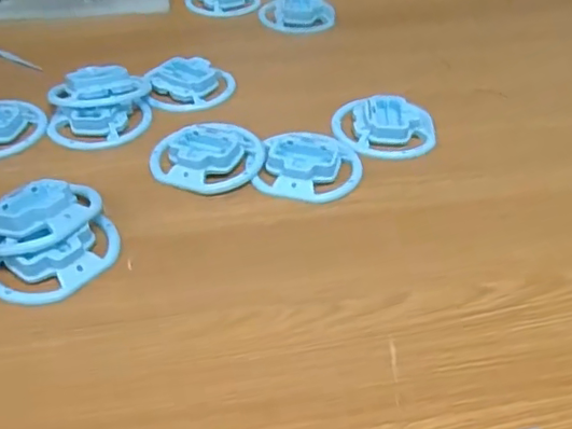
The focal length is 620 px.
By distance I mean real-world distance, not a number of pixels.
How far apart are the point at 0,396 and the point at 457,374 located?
295mm

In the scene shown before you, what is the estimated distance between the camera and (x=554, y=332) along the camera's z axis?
44.8cm

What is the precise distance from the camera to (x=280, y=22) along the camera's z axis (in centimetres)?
82.6

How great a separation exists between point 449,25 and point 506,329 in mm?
523

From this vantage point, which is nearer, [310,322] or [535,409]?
[535,409]

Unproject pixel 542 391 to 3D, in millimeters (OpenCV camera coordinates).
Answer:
(165, 115, 411)

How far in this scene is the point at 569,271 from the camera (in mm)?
497

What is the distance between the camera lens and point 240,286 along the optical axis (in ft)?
1.52

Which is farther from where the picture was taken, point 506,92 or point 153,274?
point 506,92

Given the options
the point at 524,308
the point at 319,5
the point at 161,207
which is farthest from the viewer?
the point at 319,5

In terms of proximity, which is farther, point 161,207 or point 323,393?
point 161,207

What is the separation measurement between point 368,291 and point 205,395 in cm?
14.7

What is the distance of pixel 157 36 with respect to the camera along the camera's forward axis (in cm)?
82.5

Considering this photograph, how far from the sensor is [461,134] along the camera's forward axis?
628mm

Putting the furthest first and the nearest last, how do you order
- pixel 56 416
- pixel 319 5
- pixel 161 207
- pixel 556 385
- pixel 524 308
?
pixel 319 5
pixel 161 207
pixel 524 308
pixel 556 385
pixel 56 416

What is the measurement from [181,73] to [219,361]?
37.8 centimetres

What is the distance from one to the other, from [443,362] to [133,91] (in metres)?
0.42

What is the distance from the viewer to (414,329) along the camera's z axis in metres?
0.44

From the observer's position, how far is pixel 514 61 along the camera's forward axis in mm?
772

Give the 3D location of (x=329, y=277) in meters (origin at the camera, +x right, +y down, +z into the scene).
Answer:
(0.033, 0.048, 0.474)

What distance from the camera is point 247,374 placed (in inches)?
15.90

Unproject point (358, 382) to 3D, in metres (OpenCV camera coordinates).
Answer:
(0.047, 0.109, 0.405)

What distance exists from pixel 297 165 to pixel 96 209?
178 millimetres
